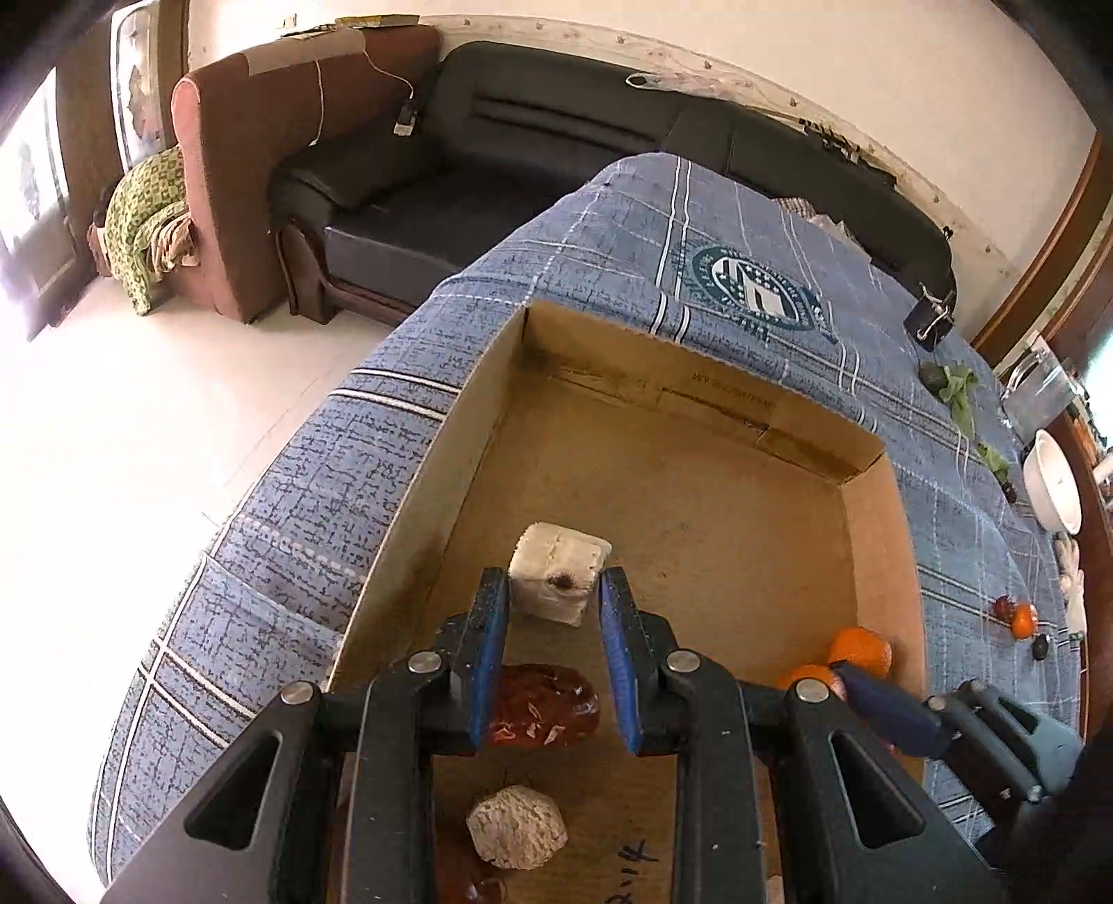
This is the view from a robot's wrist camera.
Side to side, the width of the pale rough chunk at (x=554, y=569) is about 24 millimetres.
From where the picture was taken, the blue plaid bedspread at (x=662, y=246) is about 295 millimetres away.
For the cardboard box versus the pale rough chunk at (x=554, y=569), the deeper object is the cardboard box.
